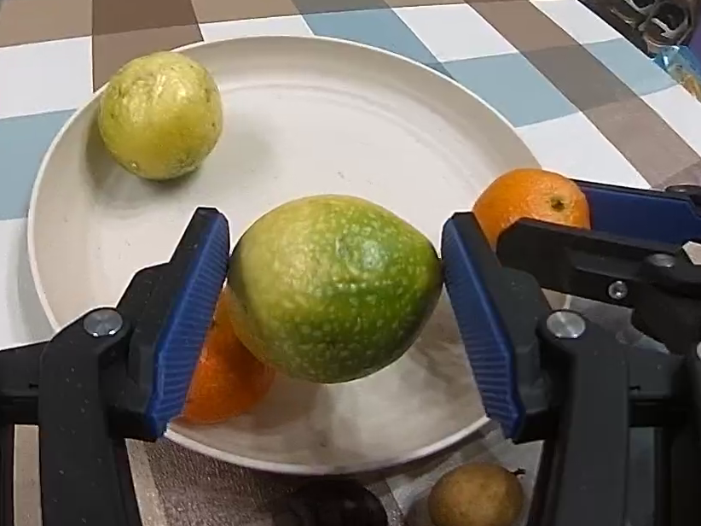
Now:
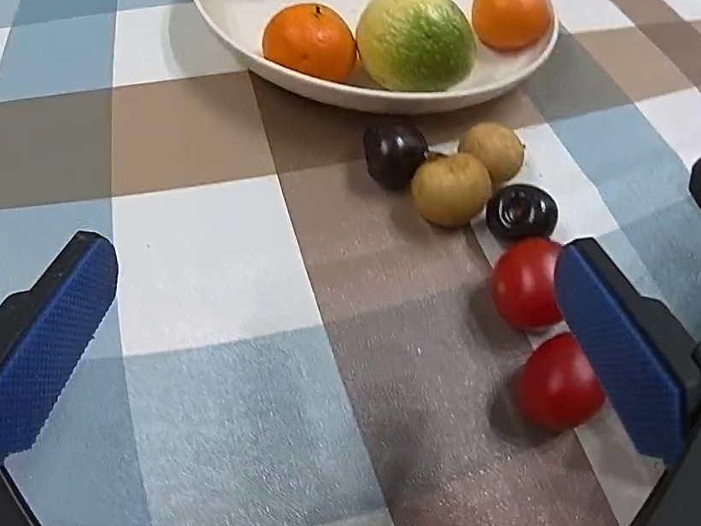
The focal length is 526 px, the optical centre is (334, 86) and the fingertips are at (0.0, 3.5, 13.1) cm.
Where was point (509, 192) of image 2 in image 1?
out of view
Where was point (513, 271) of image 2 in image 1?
out of view
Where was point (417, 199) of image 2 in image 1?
out of view
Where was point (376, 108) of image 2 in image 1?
[306, 470]
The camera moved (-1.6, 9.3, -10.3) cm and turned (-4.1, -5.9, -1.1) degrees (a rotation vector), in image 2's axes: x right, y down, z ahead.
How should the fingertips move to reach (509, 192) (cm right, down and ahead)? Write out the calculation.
Same point in image 1: out of view, so can't triangulate
Depth by eye ≈ 20.2 cm
Right of the camera ≈ 7.1 cm
Down from the camera ≈ 4.3 cm
Offset = (right, down, depth) - fingertips = (7.1, 4.3, 20.2) - (0.0, 3.5, 13.1) = (7.1, 0.8, 7.1) cm
Between the fingers? no
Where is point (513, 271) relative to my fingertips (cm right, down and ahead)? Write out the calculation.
Same point in image 1: out of view, so can't triangulate
Depth by eye ≈ 17.0 cm
Right of the camera ≈ 6.3 cm
Down from the camera ≈ 6.6 cm
Offset = (right, down, depth) - fingertips = (6.3, 6.6, 17.0) - (0.0, 3.5, 13.1) = (6.3, 3.1, 3.9) cm
Between the fingers? no
